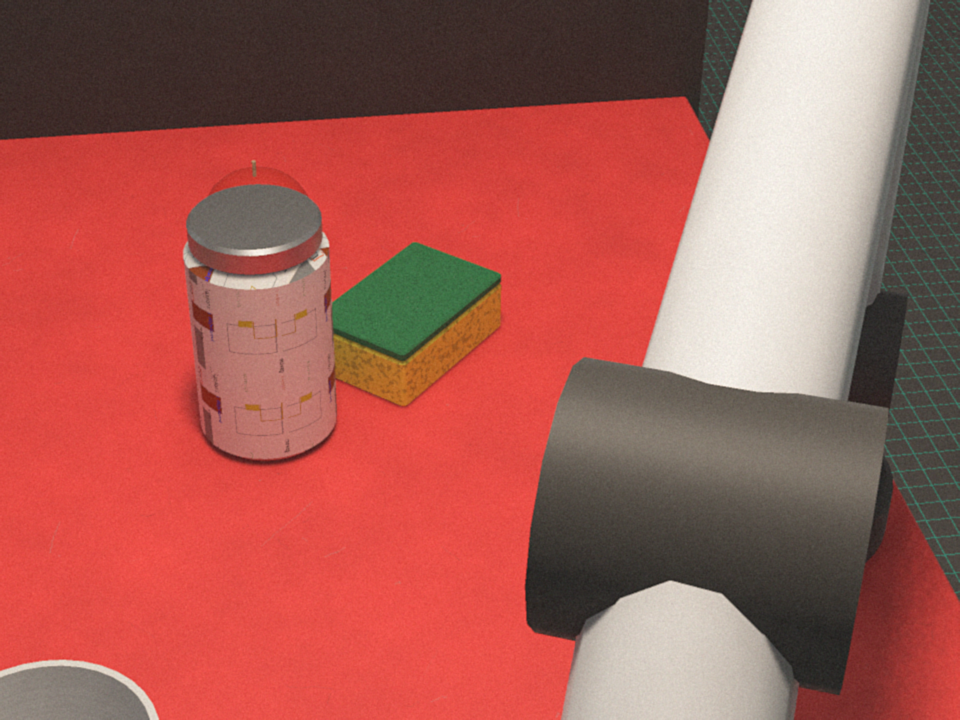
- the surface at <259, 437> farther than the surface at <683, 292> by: 36.5 centimetres
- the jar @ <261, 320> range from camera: 87.6 centimetres
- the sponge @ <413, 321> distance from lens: 97.8 centimetres
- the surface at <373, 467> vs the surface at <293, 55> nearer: the surface at <373, 467>
